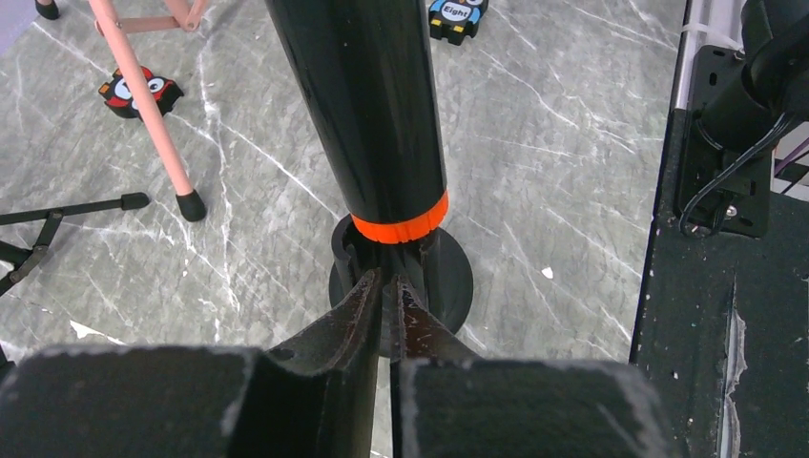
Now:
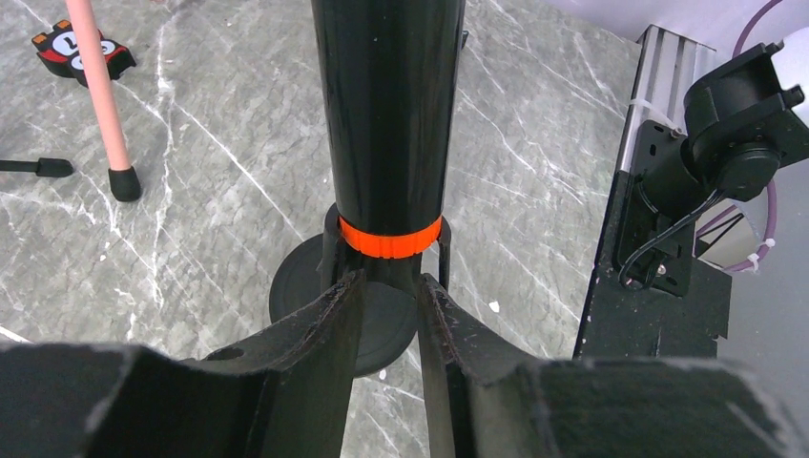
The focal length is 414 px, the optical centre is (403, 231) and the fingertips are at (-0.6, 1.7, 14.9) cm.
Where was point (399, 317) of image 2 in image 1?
[451, 292]
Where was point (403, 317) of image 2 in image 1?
[455, 292]
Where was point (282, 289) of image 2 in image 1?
[340, 281]
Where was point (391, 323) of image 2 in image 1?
[445, 300]
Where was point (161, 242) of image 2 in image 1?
[230, 253]
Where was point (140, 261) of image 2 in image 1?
[215, 272]
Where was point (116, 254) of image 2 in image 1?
[195, 268]
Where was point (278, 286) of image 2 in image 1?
[335, 279]
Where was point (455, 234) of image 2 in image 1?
[499, 205]
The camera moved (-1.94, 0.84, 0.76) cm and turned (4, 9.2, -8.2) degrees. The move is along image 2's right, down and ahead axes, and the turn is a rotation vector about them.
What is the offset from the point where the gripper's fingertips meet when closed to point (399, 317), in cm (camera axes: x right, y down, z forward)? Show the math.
In image 1: (451, 292)
Lens distortion: small
Corrected for the turn = (451, 292) rotated by (-4, -9.2, 8.2) degrees = (373, 323)
Parallax in x = 373 - 399 = -26 px
Pixels from centre = 373 - 403 = -30 px
Depth = (focal length * move right - pixels from centre * move ahead) / parallax = (414 * (-1.94) - (-30) * 0.76) / (-26) = (-803.16 - (-22.8)) / (-26) = -780.36 / (-26) = 30.0 cm
Right of the camera = (x - centre x) * depth / focal length = (399 - 403) * 30.0 / 414 = -0.3 cm
Down from the camera = (y - centre y) * depth / focal length = (317 - 231) * 30.0 / 414 = 6.2 cm
Offset = (right, down, depth) - fingertips = (-0.3, 6.2, 30.0) - (-0.6, 1.7, 14.9) = (0.3, 4.5, 15.1) cm
Is that point where the fingertips would close? no
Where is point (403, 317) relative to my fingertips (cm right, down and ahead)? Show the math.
In image 1: (455, 292)
Lens distortion: small
Corrected for the turn = (455, 292) rotated by (-4, -9.2, 8.2) degrees = (377, 324)
Parallax in x = 377 - 403 = -26 px
Pixels from centre = 377 - 403 = -26 px
Depth = (focal length * move right - pixels from centre * move ahead) / parallax = (414 * (-1.94) - (-26) * 0.76) / (-26) = (-803.16 - (-19.76)) / (-26) = -783.4 / (-26) = 30.1 cm
Right of the camera = (x - centre x) * depth / focal length = (403 - 403) * 30.1 / 414 = 0.0 cm
Down from the camera = (y - centre y) * depth / focal length = (317 - 231) * 30.1 / 414 = 6.3 cm
Offset = (right, down, depth) - fingertips = (0.0, 6.3, 30.1) - (-0.6, 1.7, 14.9) = (0.6, 4.6, 15.2) cm
Is that point where the fingertips would close? no
